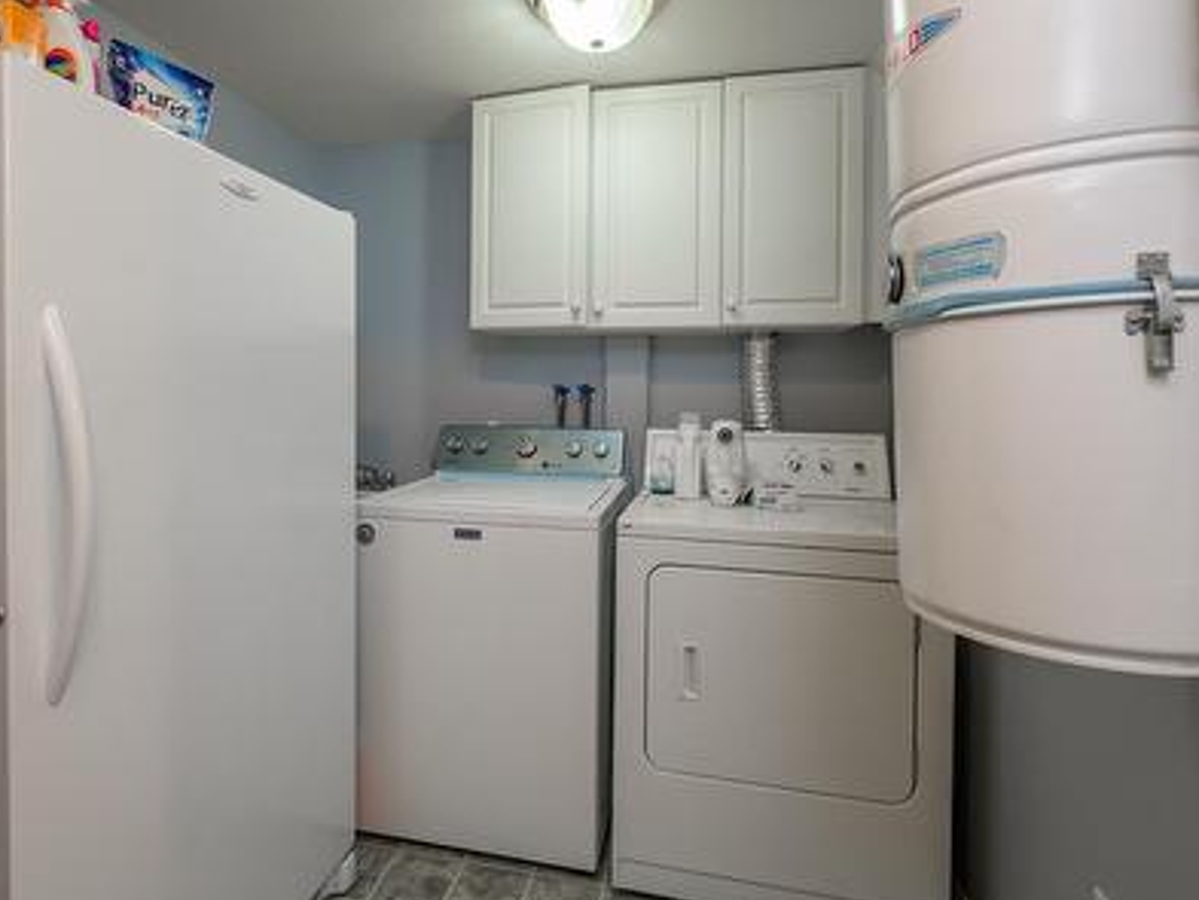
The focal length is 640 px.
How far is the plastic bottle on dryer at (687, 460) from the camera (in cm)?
203.3
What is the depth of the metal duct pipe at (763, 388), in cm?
221.3
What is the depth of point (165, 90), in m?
1.140
